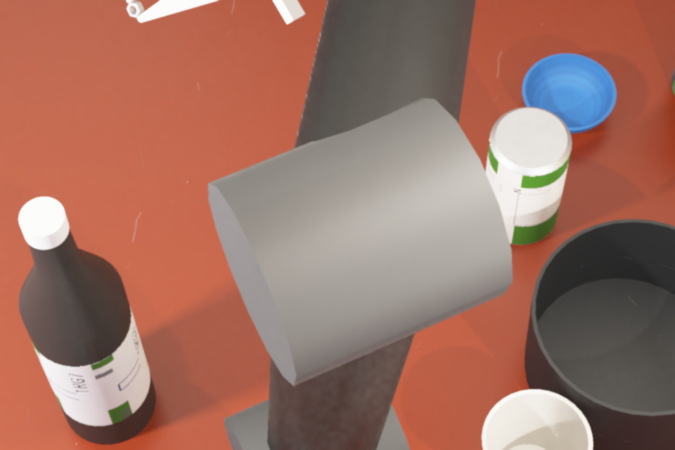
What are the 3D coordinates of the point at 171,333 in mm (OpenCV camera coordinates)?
(-139, 91, 1292)

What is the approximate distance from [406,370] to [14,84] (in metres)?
0.462

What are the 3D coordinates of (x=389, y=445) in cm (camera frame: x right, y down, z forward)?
(3.4, 14.2, 99.0)

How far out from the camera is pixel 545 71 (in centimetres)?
139.9

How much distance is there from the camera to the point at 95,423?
1.204 meters

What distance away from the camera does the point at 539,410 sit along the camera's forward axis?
119.3cm

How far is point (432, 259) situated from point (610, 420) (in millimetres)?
590

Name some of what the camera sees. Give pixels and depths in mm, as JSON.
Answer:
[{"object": "bowl", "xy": [571, 90], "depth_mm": 1403}, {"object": "nut", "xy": [138, 8], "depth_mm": 1022}]

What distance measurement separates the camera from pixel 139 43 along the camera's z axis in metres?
1.444

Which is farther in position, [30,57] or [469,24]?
[30,57]

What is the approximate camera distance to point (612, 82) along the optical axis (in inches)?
54.25

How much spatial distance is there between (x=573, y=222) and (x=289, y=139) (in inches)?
10.42

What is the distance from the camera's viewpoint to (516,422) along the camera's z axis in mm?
1204

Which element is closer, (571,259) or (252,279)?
(252,279)

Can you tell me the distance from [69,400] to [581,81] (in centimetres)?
55.3

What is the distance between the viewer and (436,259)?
61.7 centimetres

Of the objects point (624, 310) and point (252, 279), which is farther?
point (624, 310)

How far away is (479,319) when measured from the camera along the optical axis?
1.293 m
